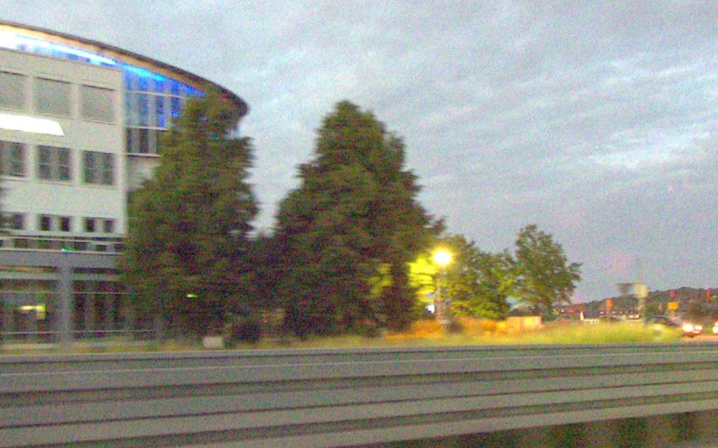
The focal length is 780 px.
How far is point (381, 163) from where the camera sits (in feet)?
139

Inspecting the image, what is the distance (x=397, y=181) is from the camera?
4492 cm

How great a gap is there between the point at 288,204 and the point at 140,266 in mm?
7381

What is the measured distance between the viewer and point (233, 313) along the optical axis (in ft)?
144

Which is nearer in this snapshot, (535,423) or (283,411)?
(283,411)

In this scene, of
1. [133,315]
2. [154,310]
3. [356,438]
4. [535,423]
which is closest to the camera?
[356,438]

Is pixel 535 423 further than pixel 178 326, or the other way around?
pixel 178 326

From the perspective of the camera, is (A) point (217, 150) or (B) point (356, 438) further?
(A) point (217, 150)

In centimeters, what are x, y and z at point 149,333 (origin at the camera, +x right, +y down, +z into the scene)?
(-1140, 564, 4095)

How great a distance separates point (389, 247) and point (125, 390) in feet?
101

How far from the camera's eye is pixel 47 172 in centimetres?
4199

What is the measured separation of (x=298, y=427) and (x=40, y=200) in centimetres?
3980

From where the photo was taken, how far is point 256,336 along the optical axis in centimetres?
3914

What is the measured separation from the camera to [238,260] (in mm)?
37091

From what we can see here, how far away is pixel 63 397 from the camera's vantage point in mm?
4693

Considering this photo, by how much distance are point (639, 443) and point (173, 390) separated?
20.0 ft

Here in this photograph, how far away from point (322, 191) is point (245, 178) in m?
3.80

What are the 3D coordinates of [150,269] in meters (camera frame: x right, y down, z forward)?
(-9.45, 1.92, 34.33)

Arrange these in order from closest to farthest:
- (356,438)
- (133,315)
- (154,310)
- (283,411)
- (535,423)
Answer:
(283,411)
(356,438)
(535,423)
(154,310)
(133,315)

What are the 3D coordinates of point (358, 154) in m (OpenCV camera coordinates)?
(-0.15, -3.06, 37.05)

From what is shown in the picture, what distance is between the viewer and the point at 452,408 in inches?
260

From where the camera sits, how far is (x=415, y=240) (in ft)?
122

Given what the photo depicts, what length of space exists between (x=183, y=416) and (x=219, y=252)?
29589 mm
